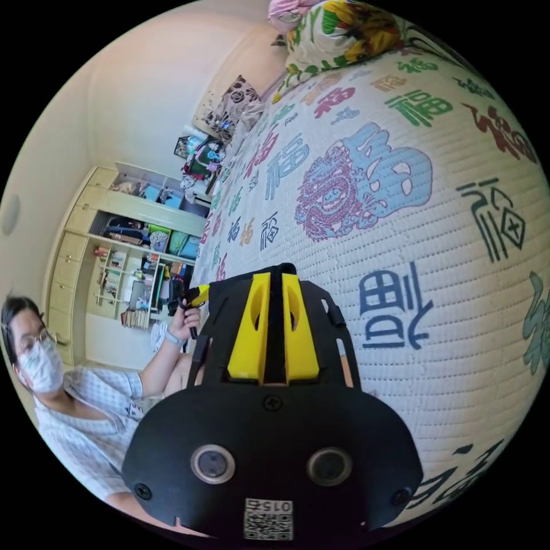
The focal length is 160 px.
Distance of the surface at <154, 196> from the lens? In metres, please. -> 2.000 metres.
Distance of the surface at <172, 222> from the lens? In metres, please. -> 2.076 metres.
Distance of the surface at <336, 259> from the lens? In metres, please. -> 0.149 metres.
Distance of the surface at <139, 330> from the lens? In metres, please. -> 1.861 metres.
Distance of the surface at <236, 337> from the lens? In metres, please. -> 0.072 metres.
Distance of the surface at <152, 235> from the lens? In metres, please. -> 1.940 metres.
